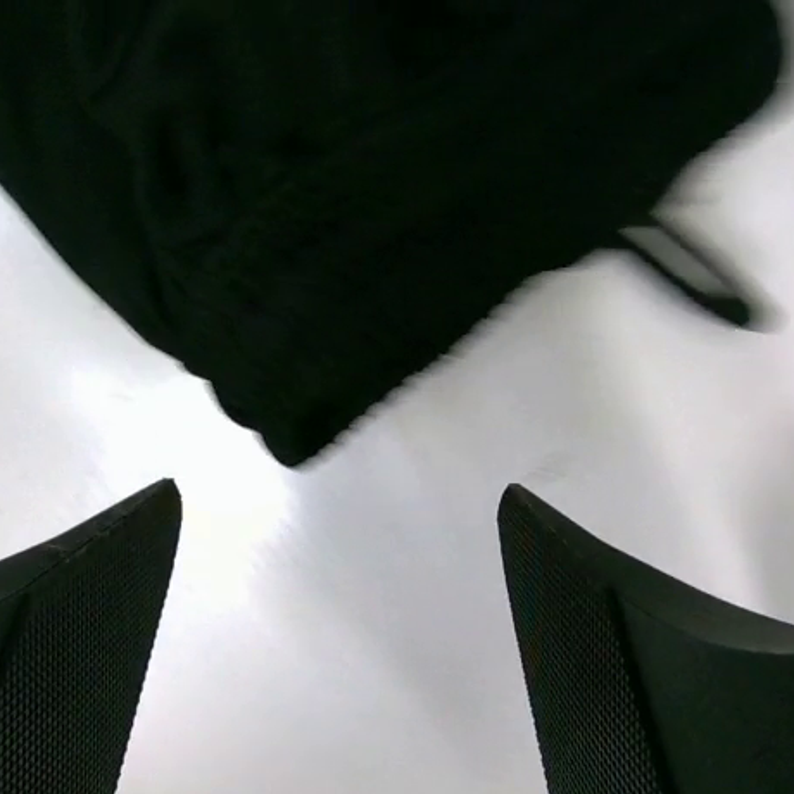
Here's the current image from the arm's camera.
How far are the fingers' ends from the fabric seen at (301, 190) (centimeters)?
Distance from the claw tips to the fabric seen at (301, 190) is estimated at 7.0 centimetres.
